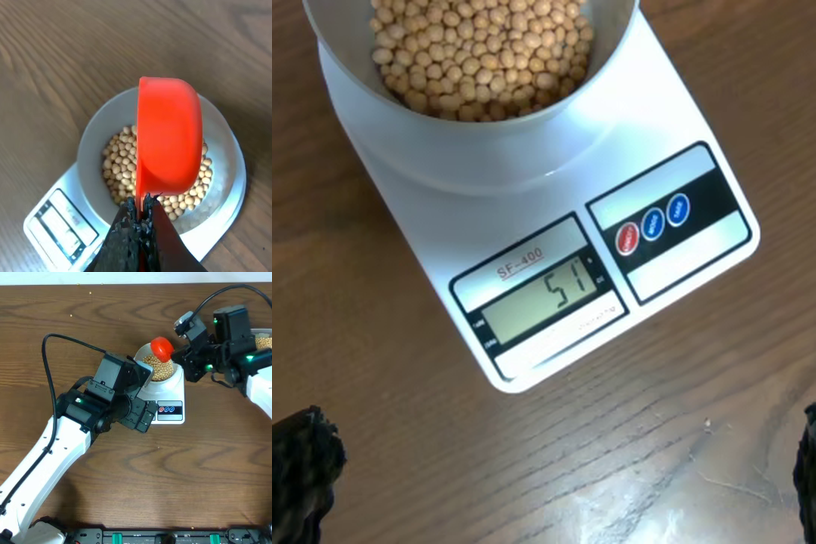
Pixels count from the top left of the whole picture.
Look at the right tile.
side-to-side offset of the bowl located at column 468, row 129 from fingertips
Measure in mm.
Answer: left 37
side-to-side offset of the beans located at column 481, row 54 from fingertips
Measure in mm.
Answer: left 36
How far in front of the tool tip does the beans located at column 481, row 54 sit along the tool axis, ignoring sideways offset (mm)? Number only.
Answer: 146
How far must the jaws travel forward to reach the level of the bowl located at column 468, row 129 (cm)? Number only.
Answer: 11.3
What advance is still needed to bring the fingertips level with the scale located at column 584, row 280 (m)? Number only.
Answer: 0.136
